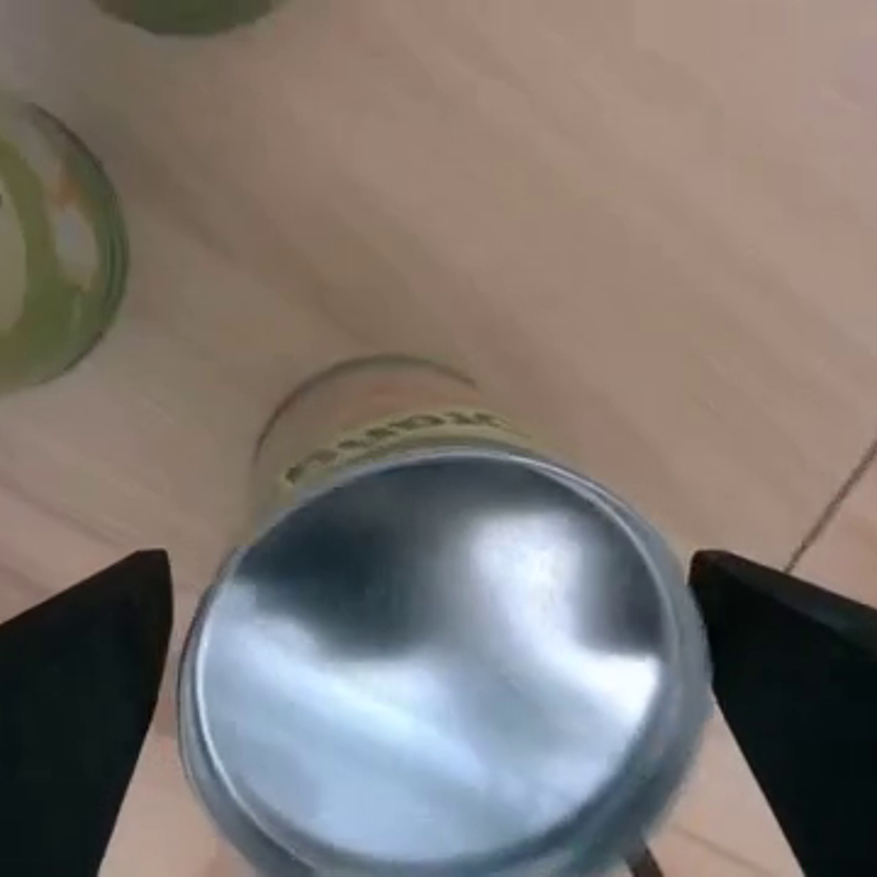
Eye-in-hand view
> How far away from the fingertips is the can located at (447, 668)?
About 1.3 cm
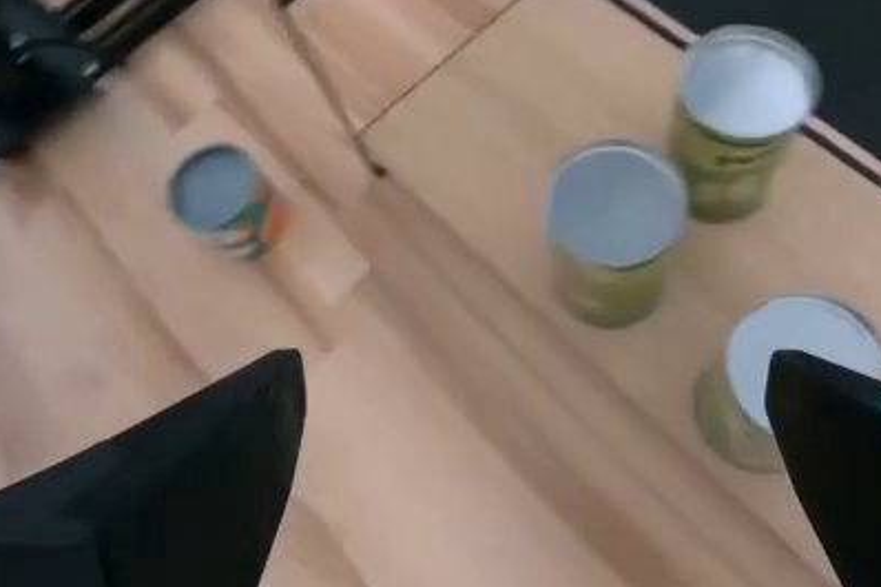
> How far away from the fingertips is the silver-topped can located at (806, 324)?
About 24.3 cm
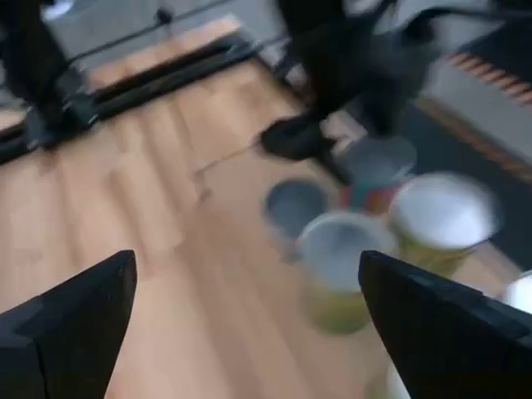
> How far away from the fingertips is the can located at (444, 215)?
About 23.2 cm
